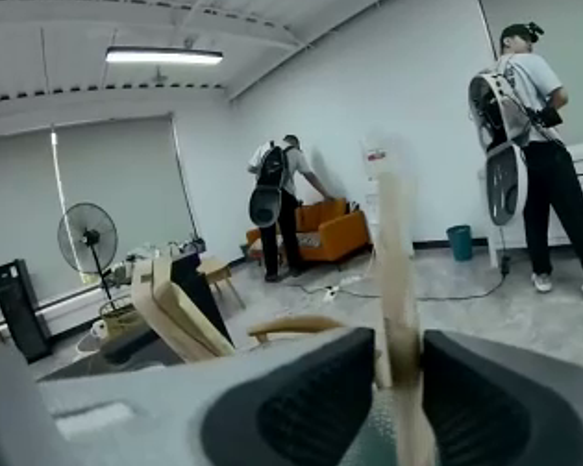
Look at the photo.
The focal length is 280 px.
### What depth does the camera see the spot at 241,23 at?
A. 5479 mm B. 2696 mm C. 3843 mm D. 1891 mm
B

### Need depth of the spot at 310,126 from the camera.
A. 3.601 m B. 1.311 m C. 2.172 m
A

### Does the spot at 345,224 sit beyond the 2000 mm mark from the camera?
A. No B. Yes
B

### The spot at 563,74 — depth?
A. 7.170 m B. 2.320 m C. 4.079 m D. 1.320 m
D

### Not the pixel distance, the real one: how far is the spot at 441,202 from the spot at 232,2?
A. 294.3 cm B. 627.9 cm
A

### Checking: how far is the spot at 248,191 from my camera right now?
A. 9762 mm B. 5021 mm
B

